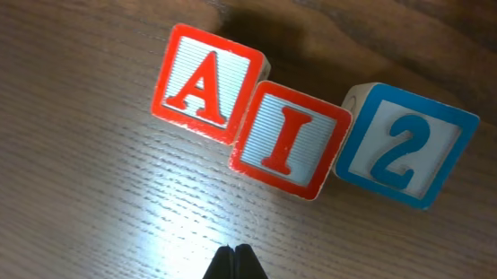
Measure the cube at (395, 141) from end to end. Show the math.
Physical size ≈ 3.0 cm
Opposite edges: (353, 125), (454, 164)
Size in pixels = sqrt((454 - 353)^2 + (164 - 125)^2) = 108 px
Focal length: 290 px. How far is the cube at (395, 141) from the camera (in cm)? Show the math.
Depth = focal length * physical size / size in pixels = 290 * 3.0 / 108 = 8.1 cm
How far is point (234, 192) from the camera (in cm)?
12.7
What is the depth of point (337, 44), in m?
0.107
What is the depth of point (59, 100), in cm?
13.4
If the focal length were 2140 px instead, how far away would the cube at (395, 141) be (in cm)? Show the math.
Depth = focal length * physical size / size in pixels = 2140 * 3.0 / 108 = 59.4 cm
